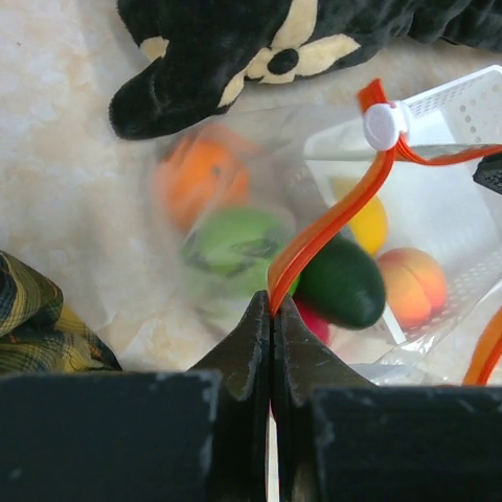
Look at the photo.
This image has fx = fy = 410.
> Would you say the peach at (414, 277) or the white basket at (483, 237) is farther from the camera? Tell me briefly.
The white basket is further.
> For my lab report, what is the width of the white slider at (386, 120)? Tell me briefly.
I'd estimate 1.6 centimetres.
